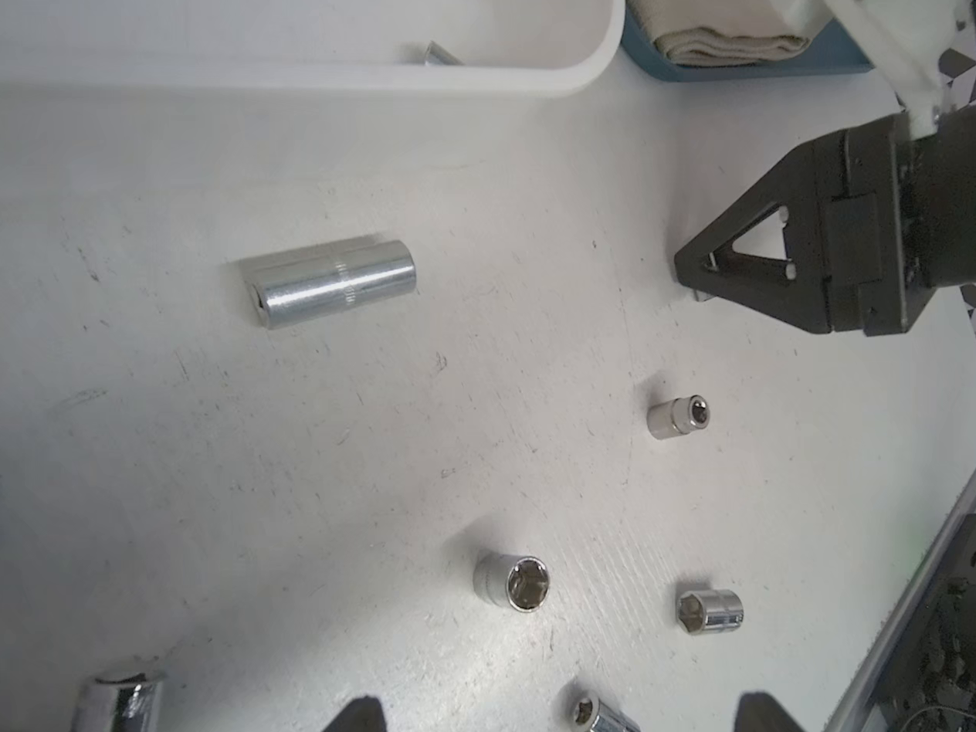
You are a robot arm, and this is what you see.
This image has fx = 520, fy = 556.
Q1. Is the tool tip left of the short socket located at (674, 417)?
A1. yes

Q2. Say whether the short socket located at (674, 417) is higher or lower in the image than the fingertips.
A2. higher

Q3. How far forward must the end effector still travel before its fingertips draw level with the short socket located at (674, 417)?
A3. approximately 13.7 cm

